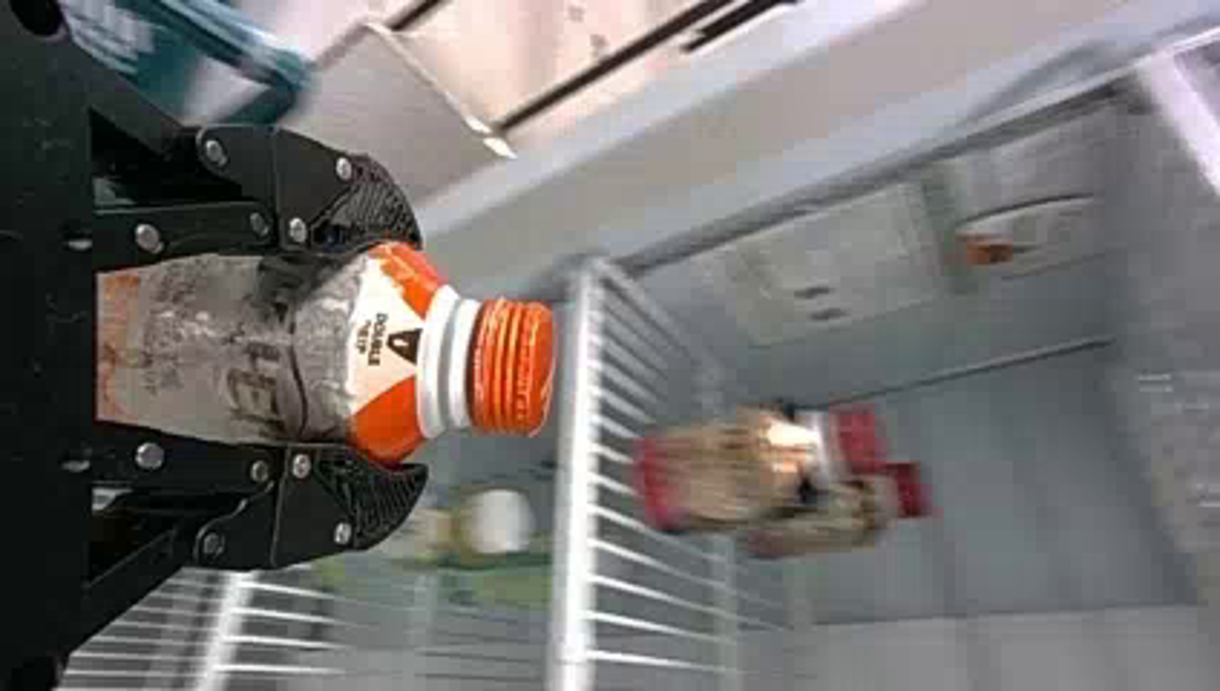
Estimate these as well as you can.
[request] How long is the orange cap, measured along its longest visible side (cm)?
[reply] 3.6
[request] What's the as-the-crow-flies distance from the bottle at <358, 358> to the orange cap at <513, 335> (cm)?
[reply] 4.1
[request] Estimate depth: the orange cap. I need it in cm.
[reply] 17.1
